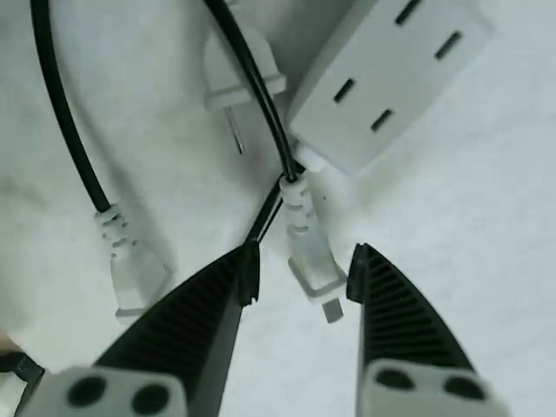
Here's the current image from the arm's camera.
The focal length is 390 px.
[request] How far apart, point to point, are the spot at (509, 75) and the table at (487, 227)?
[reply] 2 inches
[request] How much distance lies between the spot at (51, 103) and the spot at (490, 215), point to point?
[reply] 6 inches
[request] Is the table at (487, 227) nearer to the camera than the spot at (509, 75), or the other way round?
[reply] The spot at (509, 75)
